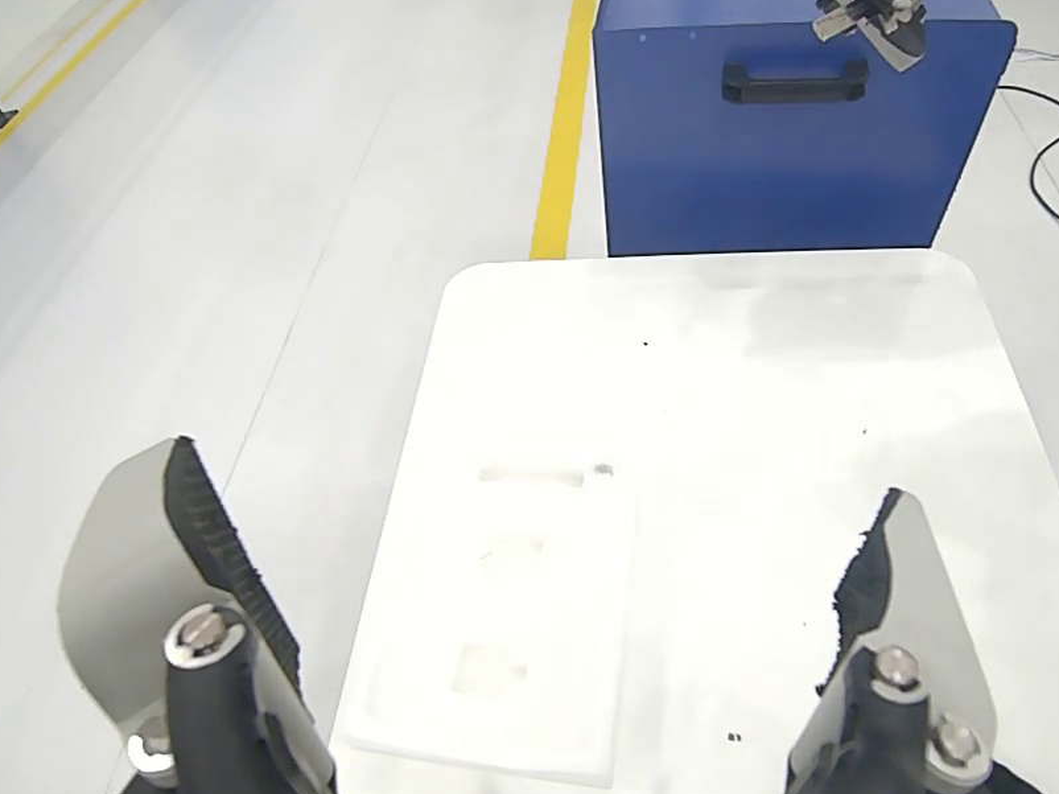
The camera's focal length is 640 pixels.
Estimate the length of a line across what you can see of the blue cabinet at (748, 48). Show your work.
Physical span ≈ 40.6 cm
Edge pixels: (593, 53), (1013, 42)
Apparent span = √((1013 - 593)² + (53 - 42)²) = 420 px
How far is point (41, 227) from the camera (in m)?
2.097
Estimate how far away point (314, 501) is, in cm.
134.7
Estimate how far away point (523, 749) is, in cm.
43.0
